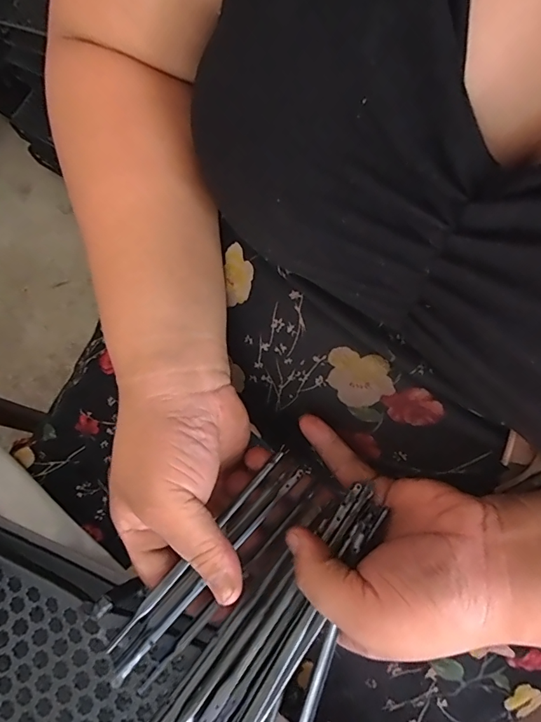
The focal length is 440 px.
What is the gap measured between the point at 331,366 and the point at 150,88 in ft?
0.606

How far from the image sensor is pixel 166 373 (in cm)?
22.2

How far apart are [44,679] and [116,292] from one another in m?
0.199

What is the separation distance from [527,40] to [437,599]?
0.204 m

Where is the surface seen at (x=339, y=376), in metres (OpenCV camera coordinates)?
(0.040, 0.010, 0.250)

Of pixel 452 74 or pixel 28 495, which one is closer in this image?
pixel 452 74

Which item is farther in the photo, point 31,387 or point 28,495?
point 31,387

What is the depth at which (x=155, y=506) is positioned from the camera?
0.656ft

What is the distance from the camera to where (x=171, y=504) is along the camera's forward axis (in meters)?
0.201

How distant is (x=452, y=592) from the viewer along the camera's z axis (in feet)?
0.581

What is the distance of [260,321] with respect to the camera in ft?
0.875

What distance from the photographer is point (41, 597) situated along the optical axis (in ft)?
0.738

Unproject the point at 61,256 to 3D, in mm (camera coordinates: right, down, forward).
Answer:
(-452, -226, 971)

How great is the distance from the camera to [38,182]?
1.023 m

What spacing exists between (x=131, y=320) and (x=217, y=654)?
171 millimetres

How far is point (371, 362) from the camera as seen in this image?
0.235m

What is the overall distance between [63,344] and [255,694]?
820 mm

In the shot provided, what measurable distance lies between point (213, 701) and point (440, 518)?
13.6cm

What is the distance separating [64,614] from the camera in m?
0.221

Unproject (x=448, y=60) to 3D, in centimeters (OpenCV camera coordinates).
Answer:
(5.6, -9.3, 13.8)

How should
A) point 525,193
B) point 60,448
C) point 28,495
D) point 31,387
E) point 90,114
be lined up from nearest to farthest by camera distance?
point 525,193 → point 90,114 → point 28,495 → point 60,448 → point 31,387

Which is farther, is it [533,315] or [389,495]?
[389,495]

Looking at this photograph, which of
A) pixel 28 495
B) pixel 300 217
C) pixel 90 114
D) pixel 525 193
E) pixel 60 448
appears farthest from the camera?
pixel 60 448
